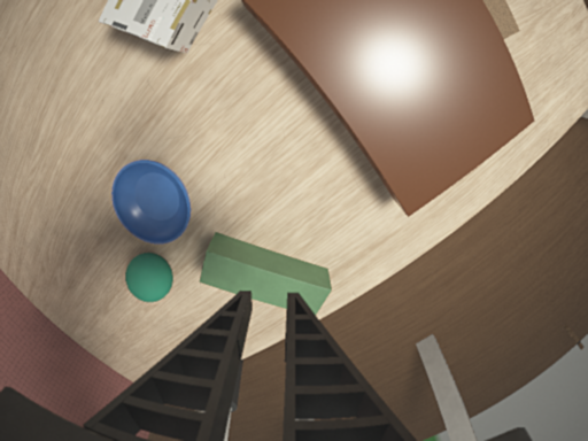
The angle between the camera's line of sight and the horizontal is 63°.
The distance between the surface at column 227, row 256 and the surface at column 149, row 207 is 101 mm.
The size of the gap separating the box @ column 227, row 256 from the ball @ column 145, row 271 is 37 mm.
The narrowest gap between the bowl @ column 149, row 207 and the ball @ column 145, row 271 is 16 mm.
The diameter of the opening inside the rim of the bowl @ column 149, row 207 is 84 mm.
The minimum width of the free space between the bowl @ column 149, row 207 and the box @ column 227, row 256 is 28 mm.
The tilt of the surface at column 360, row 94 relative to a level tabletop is 0°.
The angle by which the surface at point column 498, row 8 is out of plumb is 90°.
